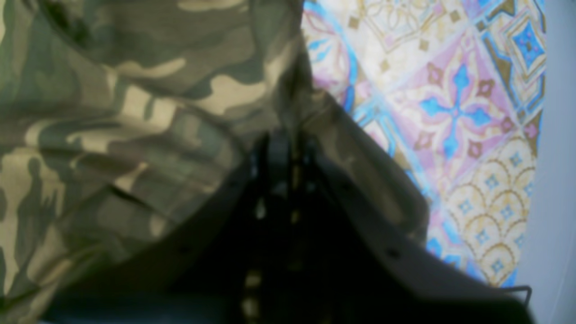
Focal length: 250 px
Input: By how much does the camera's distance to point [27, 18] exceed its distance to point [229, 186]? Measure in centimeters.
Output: 2.8 cm
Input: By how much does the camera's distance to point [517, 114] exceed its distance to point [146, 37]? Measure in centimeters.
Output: 6.6 cm
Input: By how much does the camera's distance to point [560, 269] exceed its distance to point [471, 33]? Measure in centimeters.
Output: 3.4 cm
